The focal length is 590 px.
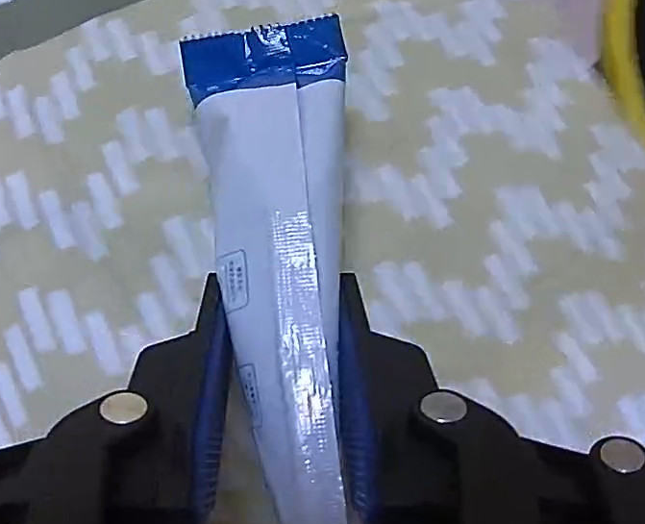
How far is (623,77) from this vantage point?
235mm

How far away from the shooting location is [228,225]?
126 millimetres

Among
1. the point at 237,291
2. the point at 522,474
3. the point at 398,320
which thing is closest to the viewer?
the point at 522,474

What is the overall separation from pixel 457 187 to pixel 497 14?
0.214 feet

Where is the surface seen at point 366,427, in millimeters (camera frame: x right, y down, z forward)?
(7, 24, 85)

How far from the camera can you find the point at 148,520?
0.07m

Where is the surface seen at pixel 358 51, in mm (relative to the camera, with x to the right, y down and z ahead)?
(11, -61, 165)

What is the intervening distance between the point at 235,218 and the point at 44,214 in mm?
54

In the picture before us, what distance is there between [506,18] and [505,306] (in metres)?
0.09

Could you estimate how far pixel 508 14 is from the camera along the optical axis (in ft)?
0.58

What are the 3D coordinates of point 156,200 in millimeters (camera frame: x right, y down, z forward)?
(-42, -15, 145)

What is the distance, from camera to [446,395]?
8.6cm

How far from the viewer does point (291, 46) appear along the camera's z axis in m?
0.13

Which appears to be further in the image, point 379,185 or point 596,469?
point 379,185

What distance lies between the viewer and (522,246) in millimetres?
155

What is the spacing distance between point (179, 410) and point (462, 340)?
8.3 centimetres

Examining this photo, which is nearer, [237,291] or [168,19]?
[237,291]

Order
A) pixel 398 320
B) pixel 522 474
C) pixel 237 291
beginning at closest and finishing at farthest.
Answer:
pixel 522 474 < pixel 237 291 < pixel 398 320

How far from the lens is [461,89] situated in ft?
0.54

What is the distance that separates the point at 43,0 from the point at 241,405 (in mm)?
133

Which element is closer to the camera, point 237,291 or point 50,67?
point 237,291

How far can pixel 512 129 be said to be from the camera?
0.17 meters
